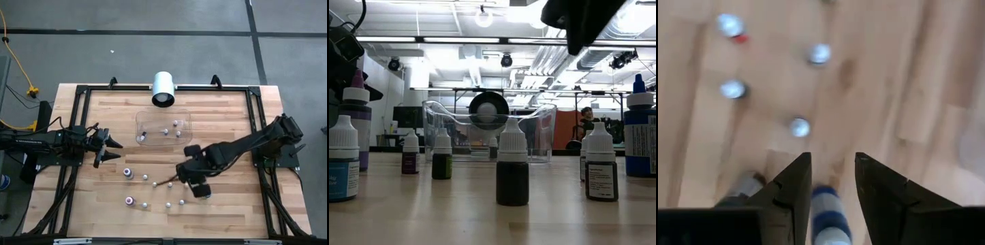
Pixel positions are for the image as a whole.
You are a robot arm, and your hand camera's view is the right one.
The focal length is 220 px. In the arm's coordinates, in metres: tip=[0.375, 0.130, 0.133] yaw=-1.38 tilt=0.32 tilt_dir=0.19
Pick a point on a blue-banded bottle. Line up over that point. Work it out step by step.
Blue-banded bottle: pixel (824, 222)
Where the gripper would land: (823, 134)
Offset right in the image ≈ -0.002 m
Offset up in the image ≈ -0.067 m
Image right, in the arm's axes = (cos(yaw), sin(yaw)) = (cos(-1.38), sin(-1.38)) = (0.190, -0.982)
Image up, in the arm's axes = (-sin(yaw), cos(yaw)) = (0.982, 0.190)
Move = offset right × image right + offset up × image up = -0.002 × (0.190, -0.982) + (-0.067) × (0.982, 0.190) = (-0.066, -0.011) m
New position = tip + move = (0.375, 0.130) + (-0.066, -0.011) = (0.309, 0.119) m
Length of the move = √((-0.066)² + (-0.011)²) = 0.067 m
Already lined up (within 0.02 m)? 0.067 ≥ 0.02, so no
